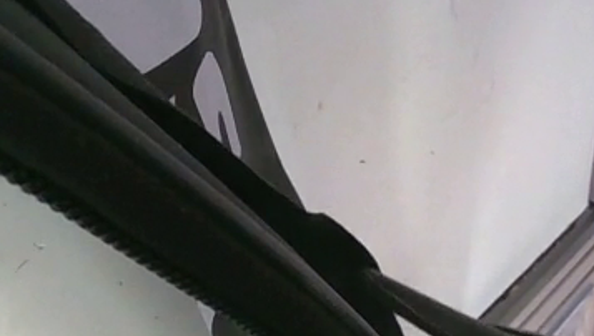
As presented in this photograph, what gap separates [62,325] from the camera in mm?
241

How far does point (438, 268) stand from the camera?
1.438 feet

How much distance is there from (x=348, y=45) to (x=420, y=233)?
0.452ft

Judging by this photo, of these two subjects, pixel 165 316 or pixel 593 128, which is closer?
pixel 165 316

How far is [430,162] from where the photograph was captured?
0.394m

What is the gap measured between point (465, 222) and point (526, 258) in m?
0.123

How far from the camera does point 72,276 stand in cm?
23.9

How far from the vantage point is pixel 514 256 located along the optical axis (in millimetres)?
523

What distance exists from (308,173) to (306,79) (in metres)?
0.042

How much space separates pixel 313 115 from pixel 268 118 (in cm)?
2.7

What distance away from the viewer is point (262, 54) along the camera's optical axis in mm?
278

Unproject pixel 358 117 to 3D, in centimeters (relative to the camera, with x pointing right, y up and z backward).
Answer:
(2.8, 2.2, -33.5)

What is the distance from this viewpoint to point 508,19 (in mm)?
414

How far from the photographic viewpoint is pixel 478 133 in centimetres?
42.6

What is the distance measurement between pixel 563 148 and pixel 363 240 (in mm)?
234

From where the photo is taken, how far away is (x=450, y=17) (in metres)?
0.368

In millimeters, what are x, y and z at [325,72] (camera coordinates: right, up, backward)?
(12, 39, -309)

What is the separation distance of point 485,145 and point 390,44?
129 mm

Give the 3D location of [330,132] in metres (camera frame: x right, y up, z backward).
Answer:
(0.015, 0.015, -0.323)
